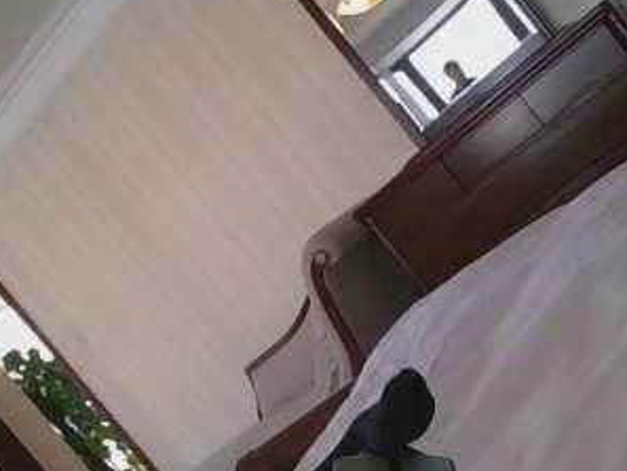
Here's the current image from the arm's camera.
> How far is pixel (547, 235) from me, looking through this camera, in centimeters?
Its depth is about 116.1 centimeters.
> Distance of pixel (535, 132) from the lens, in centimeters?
Roughly 278.5 centimeters from the viewpoint.
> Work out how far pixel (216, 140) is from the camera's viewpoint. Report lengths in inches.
Roughly 149.1 inches from the viewpoint.
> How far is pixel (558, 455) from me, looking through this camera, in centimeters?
I'd estimate 49.1 centimeters.
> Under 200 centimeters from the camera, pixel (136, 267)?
No
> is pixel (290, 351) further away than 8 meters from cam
No
